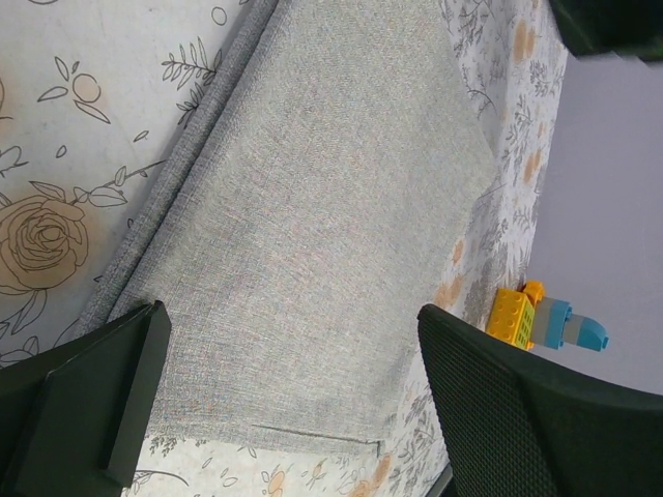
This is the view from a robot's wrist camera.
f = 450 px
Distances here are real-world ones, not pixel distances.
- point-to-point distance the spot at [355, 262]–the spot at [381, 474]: 8 inches
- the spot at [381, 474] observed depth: 14 inches
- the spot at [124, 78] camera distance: 5 inches
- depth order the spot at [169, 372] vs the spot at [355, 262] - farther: the spot at [355, 262]
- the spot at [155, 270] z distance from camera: 6 inches
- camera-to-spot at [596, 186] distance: 27 inches
